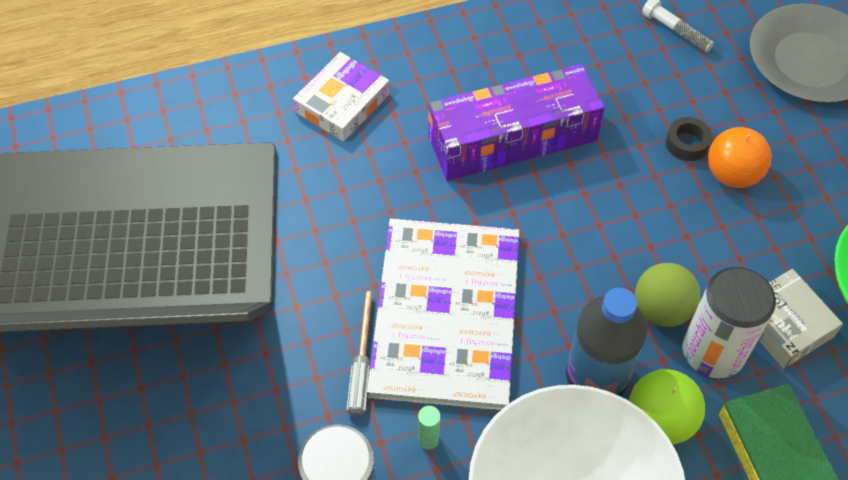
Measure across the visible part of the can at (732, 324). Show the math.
True size ≈ 6.3 cm
Endpoints: (697, 307), (758, 337)
Apparent size = √((758 − 697)² + (337 − 307)²) = 68 px
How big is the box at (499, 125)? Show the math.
True size ≈ 19.7 cm
Endpoints: (431, 143), (599, 99)
Apparent size = √((599 − 431)² + (143 − 99)²) = 174 px
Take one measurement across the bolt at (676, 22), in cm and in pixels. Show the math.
True size ≈ 9.8 cm
Endpoints: (645, 4), (712, 44)
Apparent size = √((712 − 645)² + (44 − 4)²) = 78 px
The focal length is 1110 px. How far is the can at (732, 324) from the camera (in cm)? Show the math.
Distance = focal length × true size ÷ apparent size = 1110 × 6.3 ÷ 68 = 102.8 cm
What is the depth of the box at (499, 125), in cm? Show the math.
Distance = focal length × true size ÷ apparent size = 1110 × 19.7 ÷ 174 = 125.7 cm
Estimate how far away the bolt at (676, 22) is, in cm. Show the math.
Distance = focal length × true size ÷ apparent size = 1110 × 9.8 ÷ 78 = 139.5 cm
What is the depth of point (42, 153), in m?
1.28
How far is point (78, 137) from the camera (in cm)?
130.8
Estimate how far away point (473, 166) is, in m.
1.27
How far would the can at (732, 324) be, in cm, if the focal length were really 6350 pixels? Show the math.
Distance = focal length × true size ÷ apparent size = 6350 × 6.3 ÷ 68 = 588.3 cm
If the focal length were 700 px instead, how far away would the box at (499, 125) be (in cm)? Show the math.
Distance = focal length × true size ÷ apparent size = 700 × 19.7 ÷ 174 = 79.3 cm
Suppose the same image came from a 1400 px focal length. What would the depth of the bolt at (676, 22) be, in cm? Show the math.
Distance = focal length × true size ÷ apparent size = 1400 × 9.8 ÷ 78 = 175.9 cm
